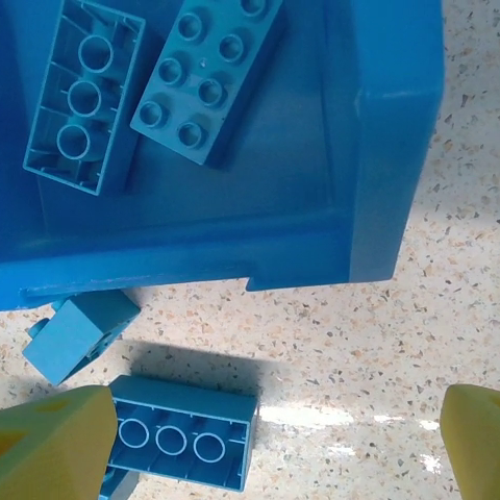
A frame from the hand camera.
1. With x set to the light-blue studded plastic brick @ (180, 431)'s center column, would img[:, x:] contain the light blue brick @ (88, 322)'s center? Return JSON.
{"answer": "no"}
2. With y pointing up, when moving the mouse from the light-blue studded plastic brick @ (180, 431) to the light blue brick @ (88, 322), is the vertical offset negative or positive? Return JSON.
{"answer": "positive"}
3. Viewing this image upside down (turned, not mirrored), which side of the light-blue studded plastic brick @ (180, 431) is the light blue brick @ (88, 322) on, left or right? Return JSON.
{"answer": "right"}
